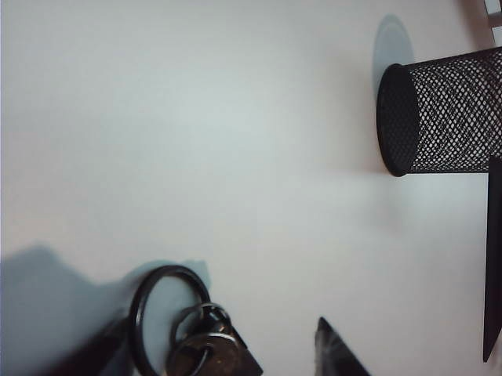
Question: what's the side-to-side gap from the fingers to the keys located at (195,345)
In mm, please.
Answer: Left 11 mm.

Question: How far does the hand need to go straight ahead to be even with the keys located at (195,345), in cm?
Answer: ~1.2 cm.

